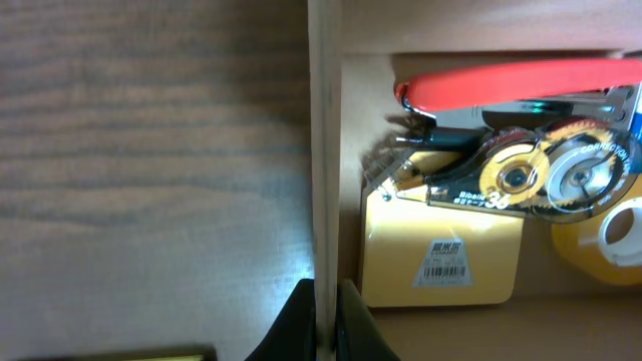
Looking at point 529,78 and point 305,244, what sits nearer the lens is point 529,78.
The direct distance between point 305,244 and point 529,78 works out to 12.7 cm.
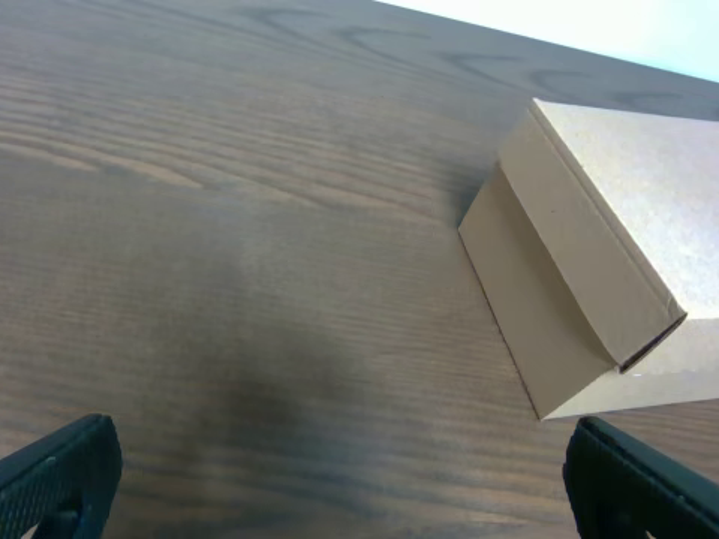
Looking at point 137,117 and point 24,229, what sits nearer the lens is point 24,229.
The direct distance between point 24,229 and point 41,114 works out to 10.0 cm.
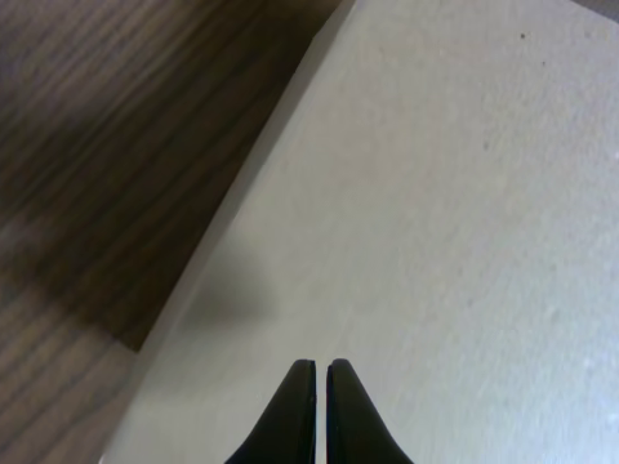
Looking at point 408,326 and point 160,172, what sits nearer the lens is point 408,326.
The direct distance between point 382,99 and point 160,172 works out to 13.0 cm.
